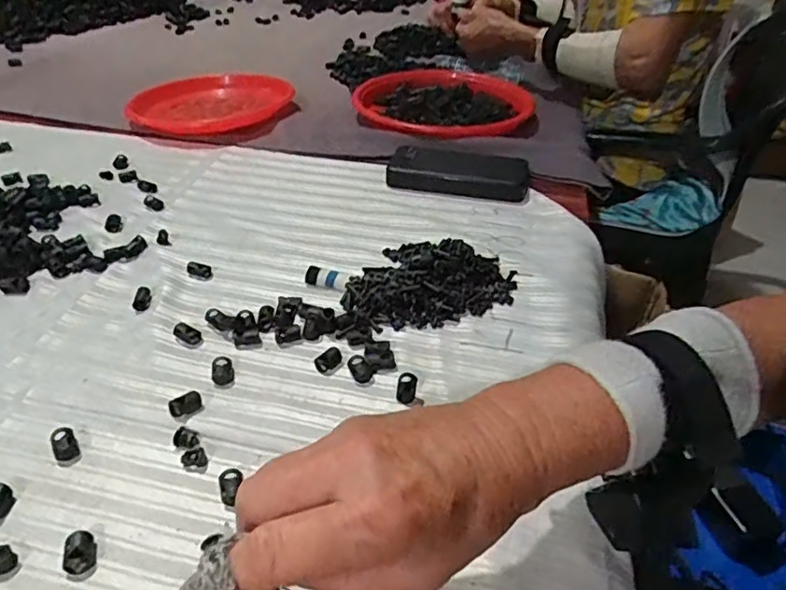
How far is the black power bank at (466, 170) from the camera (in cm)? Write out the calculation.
Edge pixels: (387, 165), (530, 182)
Physical size ≈ 15.4 cm
Size in the image = √((530 − 387)² + (182 − 165)²) = 144 px
Focal length ≈ 580 px
Depth = focal length × physical size / size in the image = 580 × 15.4 / 144 = 62.0 cm
